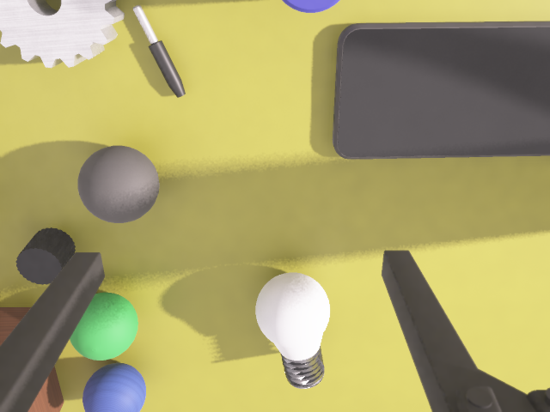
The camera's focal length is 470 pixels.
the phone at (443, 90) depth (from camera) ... 23.8 centimetres
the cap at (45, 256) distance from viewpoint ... 26.0 centimetres
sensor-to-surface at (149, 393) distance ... 34.2 centimetres
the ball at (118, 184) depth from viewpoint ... 22.4 centimetres
